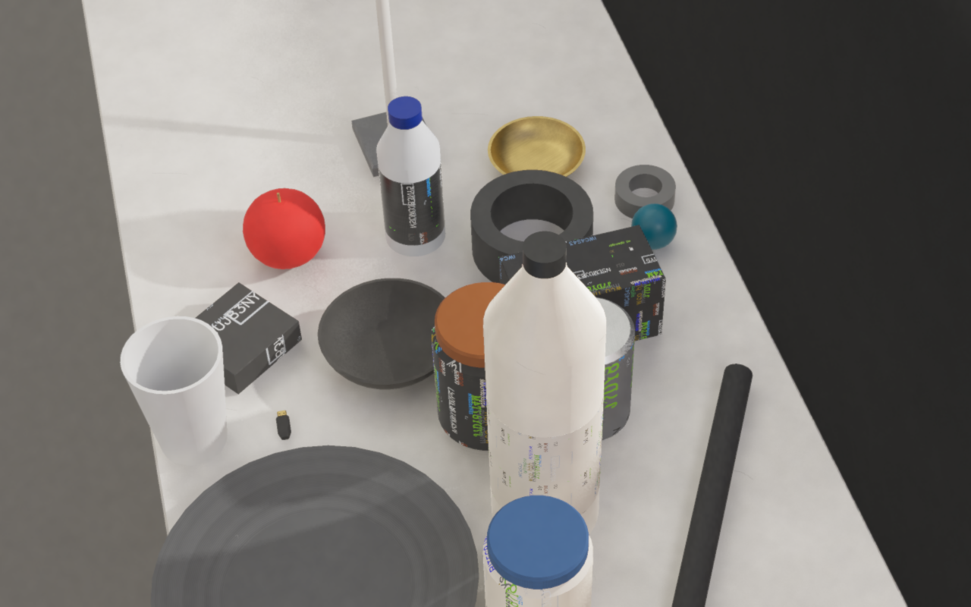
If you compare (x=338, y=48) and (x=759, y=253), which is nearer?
(x=338, y=48)

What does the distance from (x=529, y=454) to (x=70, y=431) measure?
123.5 cm

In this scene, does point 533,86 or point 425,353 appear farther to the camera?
point 533,86

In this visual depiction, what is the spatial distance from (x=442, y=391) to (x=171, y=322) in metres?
0.230

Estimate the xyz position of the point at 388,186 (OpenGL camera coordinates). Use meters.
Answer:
(-0.088, 0.106, -1.478)

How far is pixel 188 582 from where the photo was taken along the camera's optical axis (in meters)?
1.291

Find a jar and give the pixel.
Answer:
[538, 555]

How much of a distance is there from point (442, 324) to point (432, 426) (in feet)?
0.413

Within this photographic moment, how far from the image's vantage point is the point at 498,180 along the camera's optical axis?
1533mm

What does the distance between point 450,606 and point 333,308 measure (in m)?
0.316

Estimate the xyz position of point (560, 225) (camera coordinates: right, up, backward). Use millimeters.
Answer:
(71, 74, -1555)

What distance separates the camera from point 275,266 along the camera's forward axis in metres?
1.505

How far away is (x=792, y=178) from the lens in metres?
2.084

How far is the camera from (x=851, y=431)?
2068 millimetres

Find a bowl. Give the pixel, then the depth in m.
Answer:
(536, 146), 1.627 m

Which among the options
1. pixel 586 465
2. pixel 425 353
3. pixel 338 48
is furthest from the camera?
pixel 338 48

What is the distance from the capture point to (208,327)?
4.382ft

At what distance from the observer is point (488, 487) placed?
1.359m

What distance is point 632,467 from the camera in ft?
4.488
